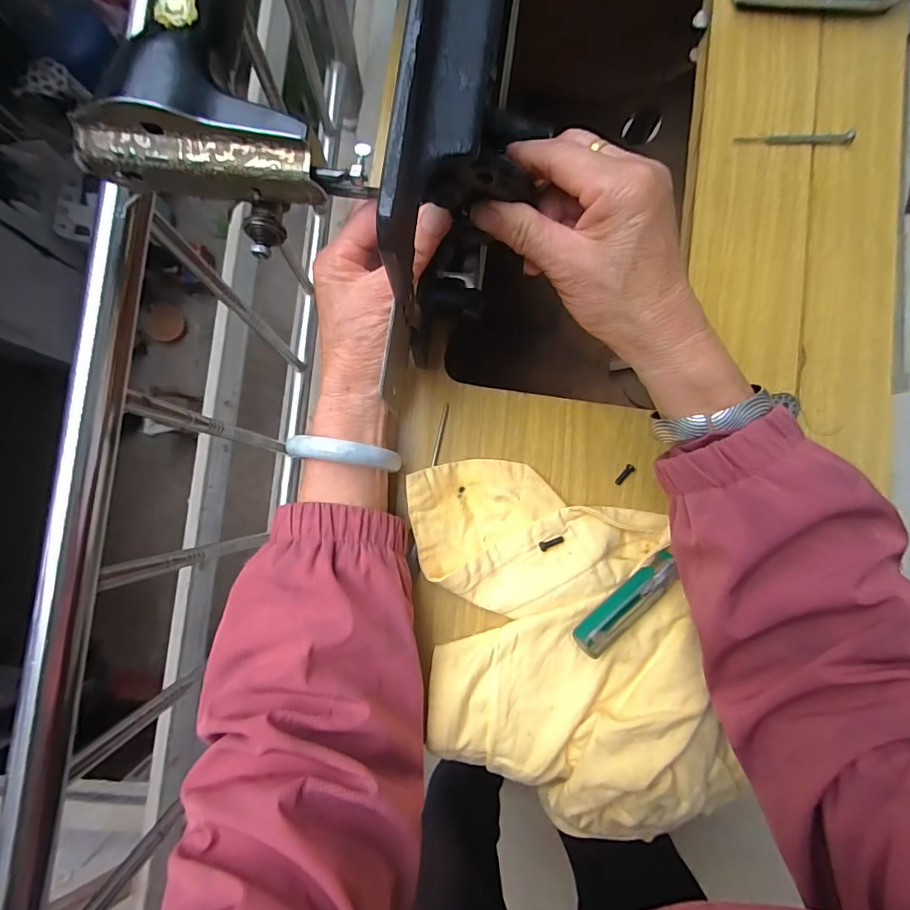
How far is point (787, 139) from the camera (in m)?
0.387
